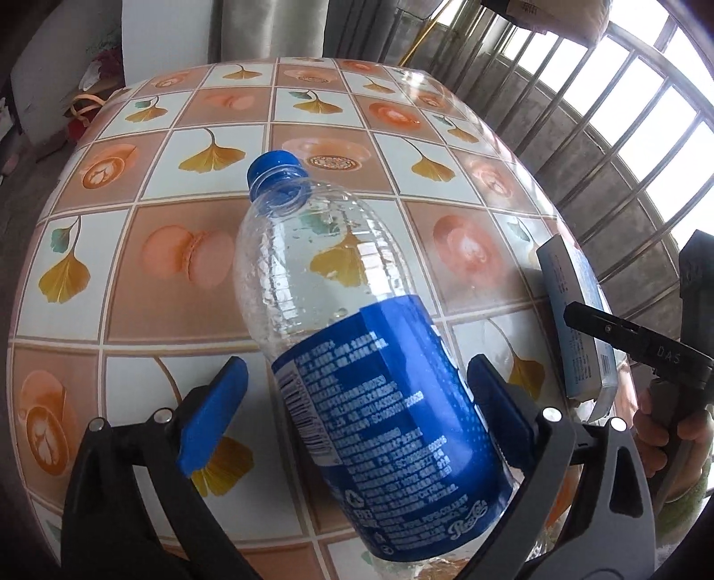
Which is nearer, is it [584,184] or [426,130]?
[426,130]

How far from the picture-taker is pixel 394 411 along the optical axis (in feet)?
0.215

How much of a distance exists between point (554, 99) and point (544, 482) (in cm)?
119.6

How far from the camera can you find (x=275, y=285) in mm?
80

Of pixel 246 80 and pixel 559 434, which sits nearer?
pixel 559 434

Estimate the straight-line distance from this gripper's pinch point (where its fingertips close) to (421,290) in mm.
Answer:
60

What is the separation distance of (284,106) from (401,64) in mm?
1103

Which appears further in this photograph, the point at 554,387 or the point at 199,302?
the point at 554,387

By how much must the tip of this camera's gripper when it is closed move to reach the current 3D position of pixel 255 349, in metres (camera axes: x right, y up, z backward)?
(-0.048, 0.006, 0.010)

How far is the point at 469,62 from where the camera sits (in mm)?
1015

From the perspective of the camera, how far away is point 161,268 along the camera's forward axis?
0.405 feet

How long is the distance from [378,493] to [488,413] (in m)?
0.050

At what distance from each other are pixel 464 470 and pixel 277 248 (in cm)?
8.7

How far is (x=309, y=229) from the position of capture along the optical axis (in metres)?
0.084

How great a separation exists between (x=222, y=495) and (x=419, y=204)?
0.728 feet

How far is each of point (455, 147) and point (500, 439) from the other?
0.993 ft

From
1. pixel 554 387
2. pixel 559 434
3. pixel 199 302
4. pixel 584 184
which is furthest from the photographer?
pixel 584 184

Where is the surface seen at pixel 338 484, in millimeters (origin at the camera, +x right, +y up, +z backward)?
(-6, -59, -67)

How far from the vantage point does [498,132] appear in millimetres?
1008

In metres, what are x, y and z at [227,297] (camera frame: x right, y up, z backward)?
(-0.066, -0.005, -0.128)

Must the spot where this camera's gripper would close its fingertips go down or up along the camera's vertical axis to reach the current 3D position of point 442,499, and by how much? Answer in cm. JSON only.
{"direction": "down", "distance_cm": 2.4}

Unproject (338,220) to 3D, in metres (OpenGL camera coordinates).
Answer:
(-0.006, 0.021, -0.087)

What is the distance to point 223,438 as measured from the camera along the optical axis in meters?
0.096

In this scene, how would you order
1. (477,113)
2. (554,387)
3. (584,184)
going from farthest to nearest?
(477,113) → (584,184) → (554,387)

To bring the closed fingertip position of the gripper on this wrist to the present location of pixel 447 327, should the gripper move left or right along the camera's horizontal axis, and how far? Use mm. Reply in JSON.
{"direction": "right", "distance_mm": 53}

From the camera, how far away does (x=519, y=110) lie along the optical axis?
86.0 centimetres

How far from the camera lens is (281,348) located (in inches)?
3.02
